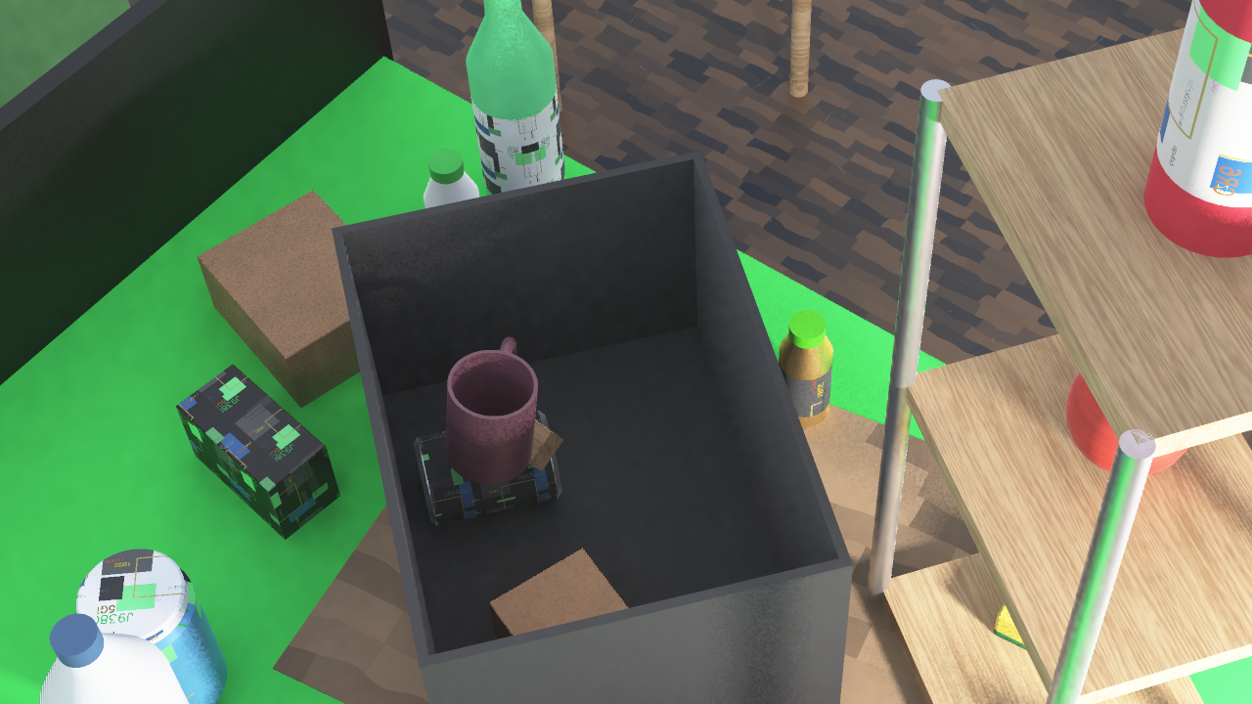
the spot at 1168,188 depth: 1.00 m
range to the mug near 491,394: 1.51 m
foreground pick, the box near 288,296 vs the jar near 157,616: The jar
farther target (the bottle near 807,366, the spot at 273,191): The spot at 273,191
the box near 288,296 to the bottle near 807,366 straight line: 0.45 m
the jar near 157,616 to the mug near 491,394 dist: 0.30 m
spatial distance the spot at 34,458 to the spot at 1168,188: 1.05 m
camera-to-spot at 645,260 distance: 1.63 m
